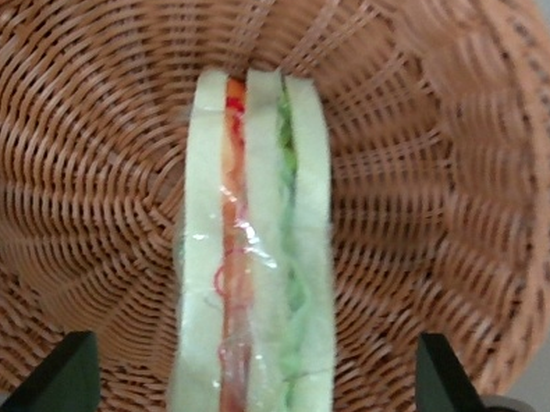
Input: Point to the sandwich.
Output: (254, 286)
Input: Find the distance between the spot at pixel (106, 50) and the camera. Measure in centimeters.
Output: 22.7
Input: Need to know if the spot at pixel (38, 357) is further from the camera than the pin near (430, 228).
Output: Not in view
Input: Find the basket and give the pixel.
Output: (34, 105)
